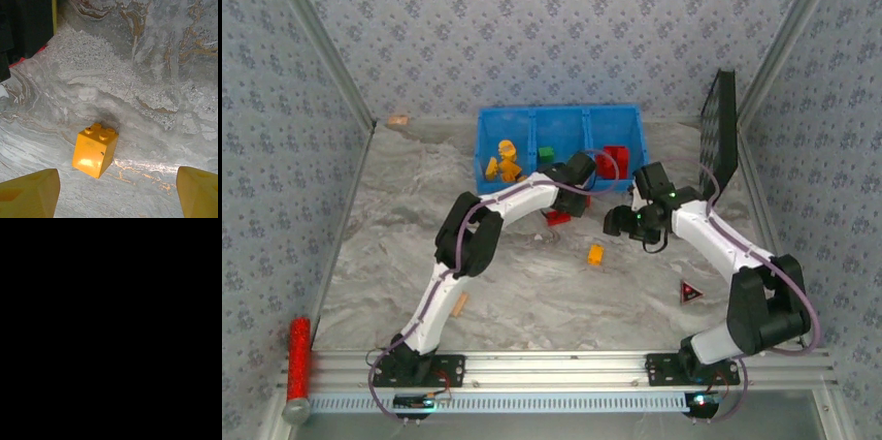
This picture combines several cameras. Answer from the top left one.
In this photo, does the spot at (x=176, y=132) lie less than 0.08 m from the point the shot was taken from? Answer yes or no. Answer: no
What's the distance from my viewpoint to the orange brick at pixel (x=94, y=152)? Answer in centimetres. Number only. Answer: 16.7
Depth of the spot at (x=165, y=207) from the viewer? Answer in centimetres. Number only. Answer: 18.3
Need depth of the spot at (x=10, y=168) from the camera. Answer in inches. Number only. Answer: 10.7
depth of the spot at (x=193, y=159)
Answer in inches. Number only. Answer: 6.4
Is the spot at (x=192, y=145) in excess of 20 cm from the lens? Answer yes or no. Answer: no
